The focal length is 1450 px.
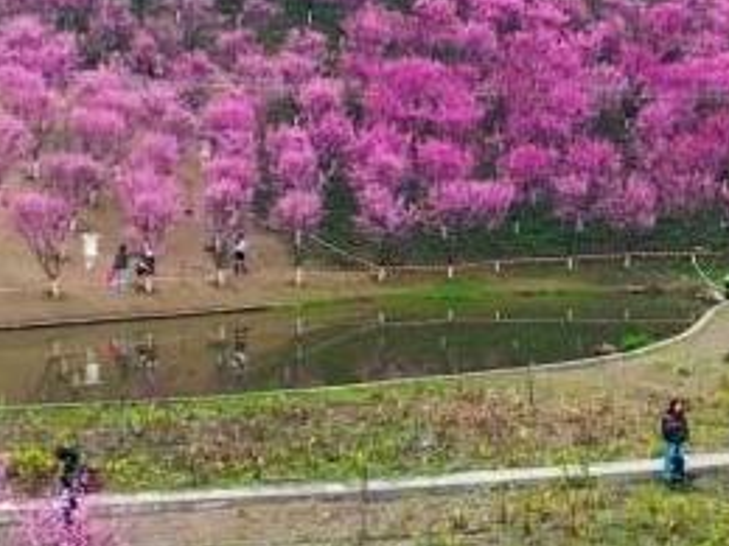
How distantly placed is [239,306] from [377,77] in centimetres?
2181

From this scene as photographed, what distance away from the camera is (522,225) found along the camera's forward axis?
214 feet

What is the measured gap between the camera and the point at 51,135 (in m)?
65.4

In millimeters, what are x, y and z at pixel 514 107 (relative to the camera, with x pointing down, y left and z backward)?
(-8012, -7303, -70481)

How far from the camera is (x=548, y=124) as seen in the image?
68.5 m

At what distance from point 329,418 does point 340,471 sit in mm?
4299

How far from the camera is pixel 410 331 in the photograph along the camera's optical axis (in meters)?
47.9

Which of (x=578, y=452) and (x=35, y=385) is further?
(x=35, y=385)

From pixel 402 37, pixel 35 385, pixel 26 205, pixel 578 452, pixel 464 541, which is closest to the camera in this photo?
pixel 464 541

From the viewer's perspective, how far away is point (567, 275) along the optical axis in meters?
60.1

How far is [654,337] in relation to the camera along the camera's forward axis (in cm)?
4415

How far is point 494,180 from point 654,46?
16779 millimetres

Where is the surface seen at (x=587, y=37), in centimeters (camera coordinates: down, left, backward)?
(-1231, -1168, -7590)

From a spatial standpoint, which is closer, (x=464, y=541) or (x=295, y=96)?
(x=464, y=541)

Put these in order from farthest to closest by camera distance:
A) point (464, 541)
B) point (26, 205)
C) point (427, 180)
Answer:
1. point (427, 180)
2. point (26, 205)
3. point (464, 541)

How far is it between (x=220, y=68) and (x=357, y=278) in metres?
21.3

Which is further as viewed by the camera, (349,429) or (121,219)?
(121,219)

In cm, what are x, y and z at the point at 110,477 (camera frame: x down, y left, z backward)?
(369, 455, -2638)

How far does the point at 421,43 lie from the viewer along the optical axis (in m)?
76.5

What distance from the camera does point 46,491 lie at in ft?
83.1

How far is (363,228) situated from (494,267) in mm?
5995

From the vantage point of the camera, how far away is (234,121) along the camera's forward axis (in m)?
66.7

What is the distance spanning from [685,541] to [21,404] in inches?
720
